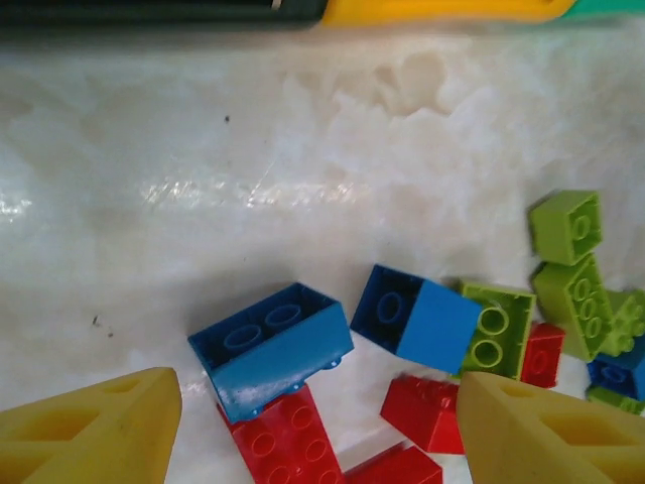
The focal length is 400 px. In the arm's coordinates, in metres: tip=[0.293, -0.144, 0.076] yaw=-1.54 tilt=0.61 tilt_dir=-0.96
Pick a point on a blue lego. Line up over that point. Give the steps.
Blue lego: pixel (258, 355)
Going straight down, the gripper lands at: (262, 342)
Offset right in the image: about -0.002 m
Offset up in the image: about -0.003 m
Image right, in the arm's axes = (cos(yaw), sin(yaw)) = (cos(-1.54), sin(-1.54)) = (0.031, -1.000)
Image up, in the arm's axes = (-sin(yaw), cos(yaw)) = (1.000, 0.031)
Move = offset right * image right + offset up * image up = -0.002 * (0.031, -1.000) + (-0.003) * (1.000, 0.031) = (-0.003, 0.002) m
Target = tip + move = (0.293, -0.144) + (-0.003, 0.002) = (0.290, -0.142) m
Distance to move = sqrt((-0.003)^2 + 0.002^2) = 0.004 m
Lined up before the move (within 0.02 m)? 0.004 < 0.02, so yes
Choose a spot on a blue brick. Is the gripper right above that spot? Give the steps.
Blue brick: pixel (619, 373)
Going straight down, the gripper lands at: (262, 342)
Offset right in the image: about 0.263 m
Offset up in the image: about -0.074 m
Image right, in the arm's axes = (cos(yaw), sin(yaw)) = (cos(-1.54), sin(-1.54)) = (0.031, -1.000)
Image up, in the arm's axes = (-sin(yaw), cos(yaw)) = (1.000, 0.031)
Move = offset right * image right + offset up * image up = 0.263 * (0.031, -1.000) + (-0.074) * (1.000, 0.031) = (-0.066, -0.265) m
Target = tip + move = (0.293, -0.144) + (-0.066, -0.265) = (0.227, -0.409) m
Distance to move = sqrt((-0.066)^2 + (-0.265)^2) = 0.273 m
Lined up (within 0.02 m)? 0.273 >= 0.02, so no
